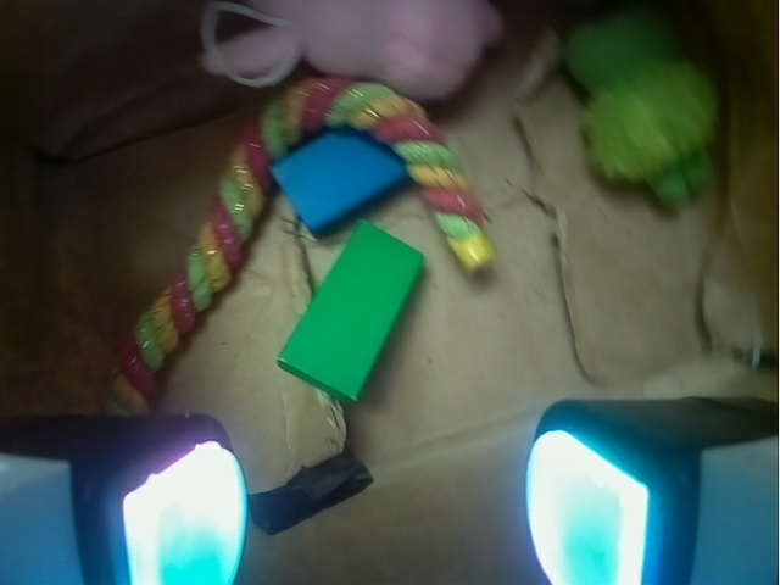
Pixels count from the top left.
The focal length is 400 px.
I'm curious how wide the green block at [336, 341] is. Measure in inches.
1.2 in.
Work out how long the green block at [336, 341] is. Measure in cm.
6.6 cm.
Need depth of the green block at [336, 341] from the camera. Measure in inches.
5.8 in.
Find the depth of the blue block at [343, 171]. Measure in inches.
6.3 in.
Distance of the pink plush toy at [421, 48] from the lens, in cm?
14.2 cm.
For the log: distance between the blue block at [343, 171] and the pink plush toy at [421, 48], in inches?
2.1 in.
